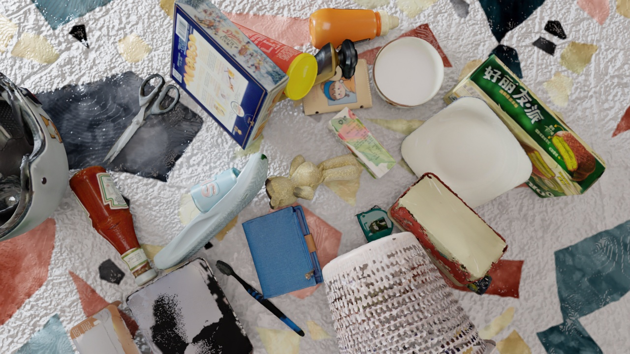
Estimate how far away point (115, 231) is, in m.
0.698
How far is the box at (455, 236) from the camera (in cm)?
69.4
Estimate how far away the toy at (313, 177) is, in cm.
72.8
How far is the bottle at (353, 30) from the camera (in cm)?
74.8
